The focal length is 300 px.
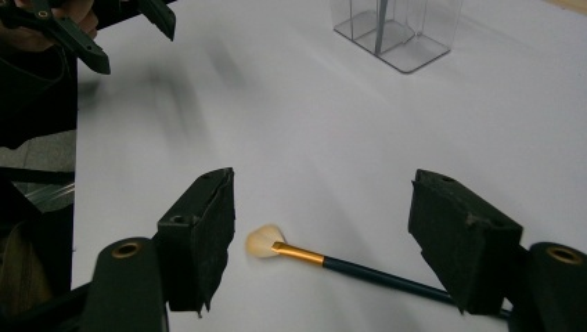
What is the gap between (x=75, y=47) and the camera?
0.709 feet

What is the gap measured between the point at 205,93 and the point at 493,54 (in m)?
0.291

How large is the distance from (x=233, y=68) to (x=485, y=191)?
283 mm

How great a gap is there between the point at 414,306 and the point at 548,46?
27.2 centimetres

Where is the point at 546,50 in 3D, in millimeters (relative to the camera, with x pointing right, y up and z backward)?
(229, 105, -270)

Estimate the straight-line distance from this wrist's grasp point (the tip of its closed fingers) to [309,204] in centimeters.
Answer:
10.9

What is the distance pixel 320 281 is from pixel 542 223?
0.138m

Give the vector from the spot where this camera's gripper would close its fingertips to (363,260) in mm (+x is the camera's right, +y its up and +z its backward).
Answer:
(35, -52, -74)

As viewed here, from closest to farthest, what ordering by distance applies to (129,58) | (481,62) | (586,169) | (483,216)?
(483,216)
(586,169)
(481,62)
(129,58)

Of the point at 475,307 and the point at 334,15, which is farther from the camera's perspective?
the point at 334,15

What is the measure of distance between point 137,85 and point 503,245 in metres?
0.406

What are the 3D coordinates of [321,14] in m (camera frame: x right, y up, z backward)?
(0.037, 0.196, -0.387)

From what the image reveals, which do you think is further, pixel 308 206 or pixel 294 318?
pixel 308 206

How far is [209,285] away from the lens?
0.248 ft

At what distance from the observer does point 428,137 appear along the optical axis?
0.767ft

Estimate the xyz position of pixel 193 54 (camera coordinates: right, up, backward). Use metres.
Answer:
(-0.131, 0.145, -0.391)

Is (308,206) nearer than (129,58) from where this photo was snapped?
Yes

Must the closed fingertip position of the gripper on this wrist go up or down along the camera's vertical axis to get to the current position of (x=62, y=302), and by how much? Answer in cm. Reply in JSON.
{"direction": "down", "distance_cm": 2.0}

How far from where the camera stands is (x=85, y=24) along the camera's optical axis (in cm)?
29.0

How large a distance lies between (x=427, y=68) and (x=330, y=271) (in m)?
0.213

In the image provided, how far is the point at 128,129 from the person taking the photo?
321 millimetres

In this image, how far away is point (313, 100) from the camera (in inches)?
11.34

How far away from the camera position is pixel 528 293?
2.43 inches

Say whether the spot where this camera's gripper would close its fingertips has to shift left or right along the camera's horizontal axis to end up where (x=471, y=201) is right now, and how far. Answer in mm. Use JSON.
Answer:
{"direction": "right", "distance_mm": 36}

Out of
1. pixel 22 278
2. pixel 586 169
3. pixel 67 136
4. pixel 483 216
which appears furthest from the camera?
pixel 67 136

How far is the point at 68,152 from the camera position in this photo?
1.206 m

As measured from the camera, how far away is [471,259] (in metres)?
0.070
